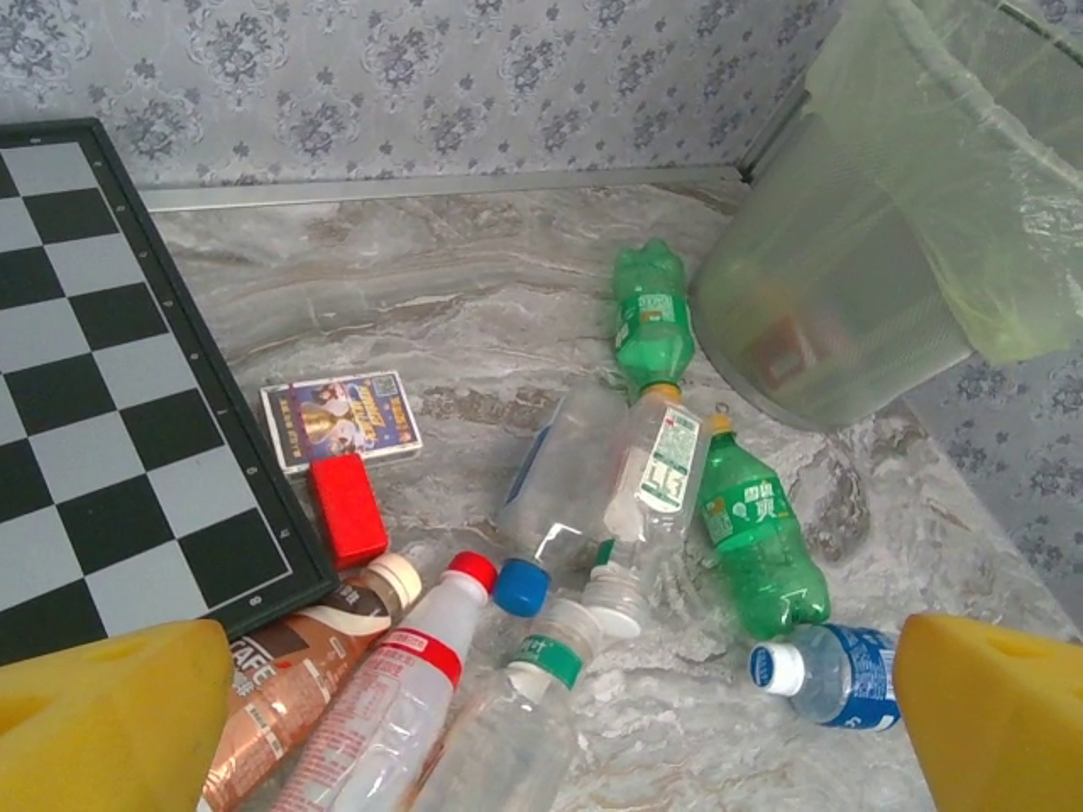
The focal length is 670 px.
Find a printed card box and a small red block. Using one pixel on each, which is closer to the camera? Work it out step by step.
Printed card box: pixel (339, 418), depth ≈ 41.4 cm
Small red block: pixel (347, 508), depth ≈ 37.6 cm
Comparison: 37.6 < 41.4
Closer: small red block
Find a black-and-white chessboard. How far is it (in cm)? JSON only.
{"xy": [102, 373], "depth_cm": 35.2}
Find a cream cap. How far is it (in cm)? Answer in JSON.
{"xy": [398, 579], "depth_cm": 36.3}
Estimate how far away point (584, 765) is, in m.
0.378
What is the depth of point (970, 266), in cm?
40.0
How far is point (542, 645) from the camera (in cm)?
36.6
